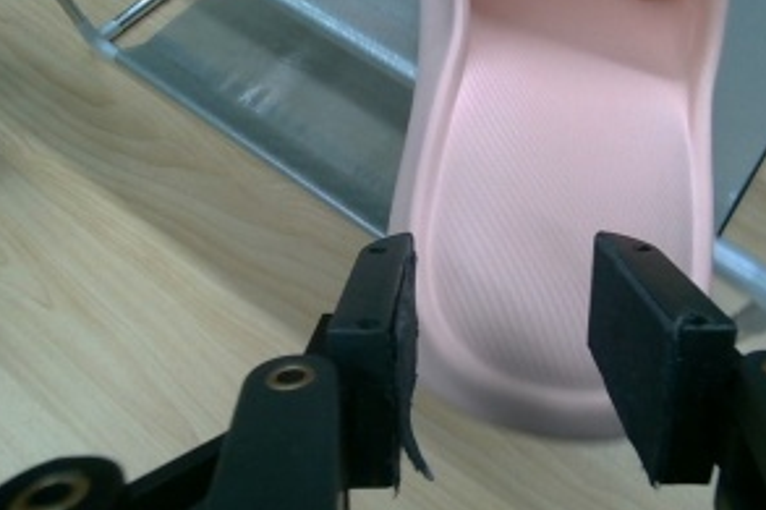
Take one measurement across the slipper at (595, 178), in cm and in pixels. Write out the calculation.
True size ~ 9.3 cm
Edges: (401, 167), (709, 185)
Apparent size = sqrt((709 - 401)**2 + (185 - 167)**2) = 309 px
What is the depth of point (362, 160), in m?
0.42
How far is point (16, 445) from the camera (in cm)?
32.9
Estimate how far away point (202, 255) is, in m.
0.38
